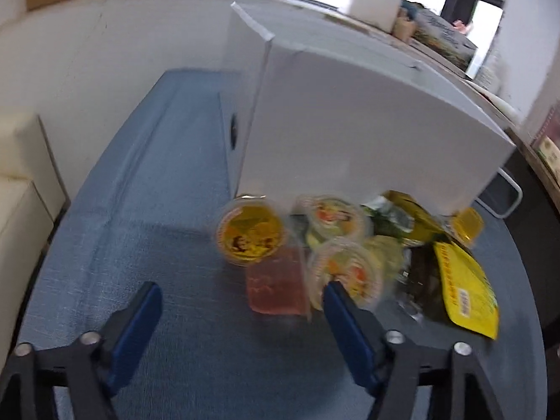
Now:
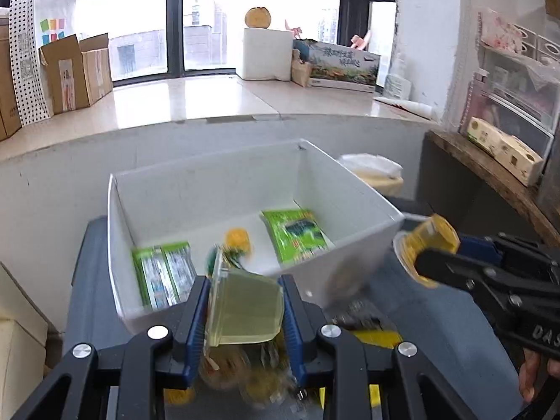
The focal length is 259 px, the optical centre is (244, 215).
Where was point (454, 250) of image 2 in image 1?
moved
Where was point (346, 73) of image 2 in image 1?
[444, 48]
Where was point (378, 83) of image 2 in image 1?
[468, 72]
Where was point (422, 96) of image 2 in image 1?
[508, 98]
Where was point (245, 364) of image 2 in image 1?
[362, 225]
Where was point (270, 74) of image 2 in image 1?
[374, 20]
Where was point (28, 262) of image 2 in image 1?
[69, 118]
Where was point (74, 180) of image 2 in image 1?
[161, 31]
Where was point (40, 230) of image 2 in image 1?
[98, 81]
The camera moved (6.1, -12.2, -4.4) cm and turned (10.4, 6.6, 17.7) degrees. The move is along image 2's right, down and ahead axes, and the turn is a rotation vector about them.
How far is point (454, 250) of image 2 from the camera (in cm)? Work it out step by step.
Same point in image 1: it moved, so can't triangulate
Depth by eye: about 12.8 cm
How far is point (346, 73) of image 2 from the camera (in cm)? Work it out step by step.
Same point in image 1: (444, 48)
Lens distortion: too large to triangulate
Depth by eye: about 73.1 cm
